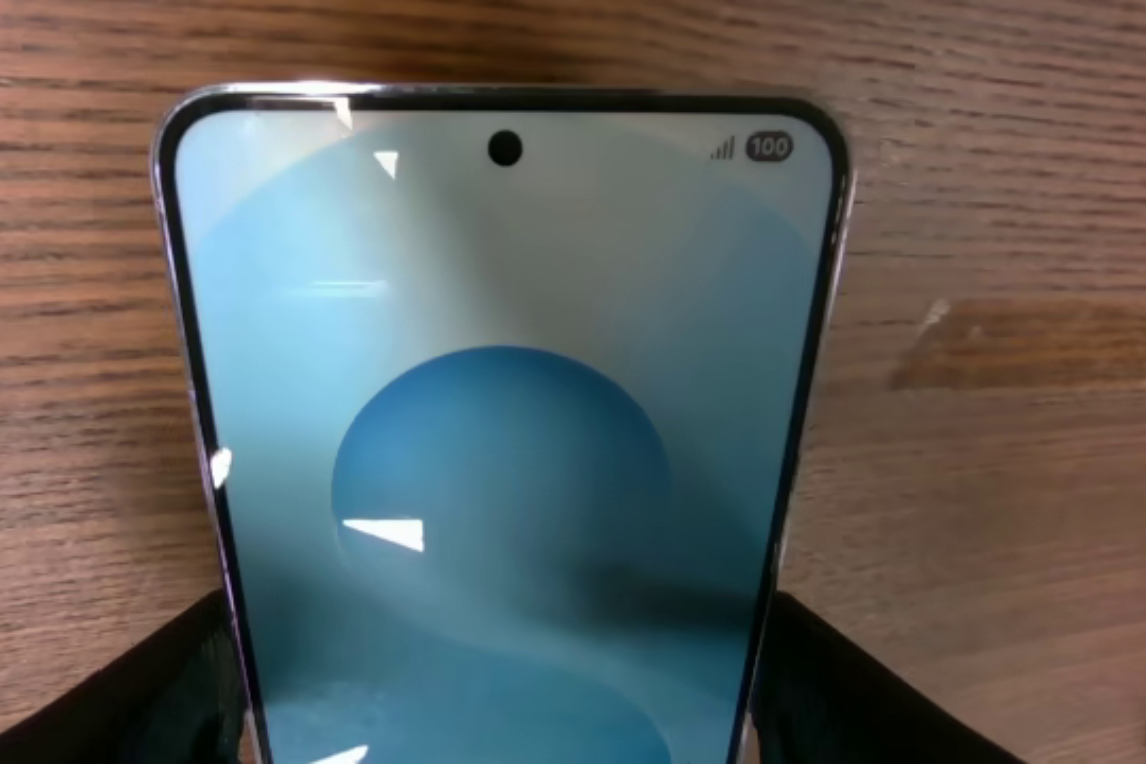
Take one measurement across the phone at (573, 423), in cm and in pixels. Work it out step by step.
Physical span: about 6.5 cm
Edge pixels: (196, 423), (801, 423)
Apparent span = 801 - 196 = 605 px
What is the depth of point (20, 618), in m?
0.09
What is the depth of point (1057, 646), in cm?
17.9
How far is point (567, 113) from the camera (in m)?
0.06
